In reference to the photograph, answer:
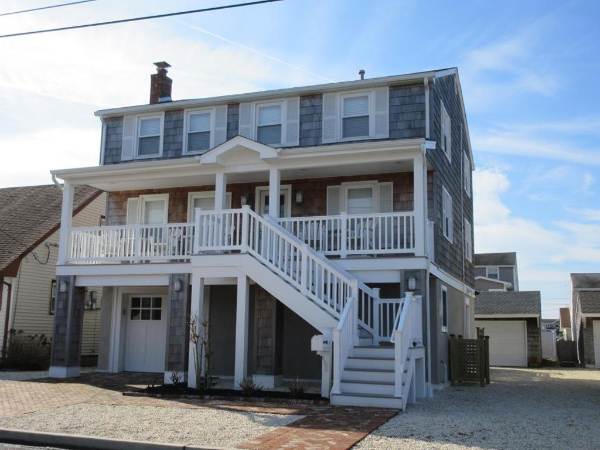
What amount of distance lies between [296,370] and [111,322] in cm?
565

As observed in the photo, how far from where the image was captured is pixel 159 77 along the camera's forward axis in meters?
19.5

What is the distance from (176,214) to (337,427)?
1037cm

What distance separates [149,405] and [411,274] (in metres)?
5.84

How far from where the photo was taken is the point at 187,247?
15617 mm

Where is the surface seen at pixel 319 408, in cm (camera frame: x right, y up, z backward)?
(32, -295, -1020)

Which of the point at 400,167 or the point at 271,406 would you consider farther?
the point at 400,167

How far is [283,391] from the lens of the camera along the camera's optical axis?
12.5 metres

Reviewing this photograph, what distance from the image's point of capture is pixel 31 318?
20406 mm

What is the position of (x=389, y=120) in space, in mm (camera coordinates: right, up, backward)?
(2247, 2613, -15875)

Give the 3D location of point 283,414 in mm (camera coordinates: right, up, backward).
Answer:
(-253, -2869, -9617)

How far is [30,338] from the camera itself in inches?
740

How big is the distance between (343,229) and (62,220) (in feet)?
24.2

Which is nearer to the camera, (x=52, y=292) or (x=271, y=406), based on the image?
(x=271, y=406)

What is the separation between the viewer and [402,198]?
1532cm

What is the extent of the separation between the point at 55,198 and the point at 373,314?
15.4 metres

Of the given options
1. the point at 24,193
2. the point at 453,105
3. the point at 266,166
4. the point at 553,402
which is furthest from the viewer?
the point at 24,193

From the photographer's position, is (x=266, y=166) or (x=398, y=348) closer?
(x=398, y=348)

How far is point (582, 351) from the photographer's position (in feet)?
92.5

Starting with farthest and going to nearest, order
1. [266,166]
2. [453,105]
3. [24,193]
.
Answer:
[24,193]
[453,105]
[266,166]

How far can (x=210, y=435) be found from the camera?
7812mm

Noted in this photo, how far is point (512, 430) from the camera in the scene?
8.56 m

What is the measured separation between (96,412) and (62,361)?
611 centimetres
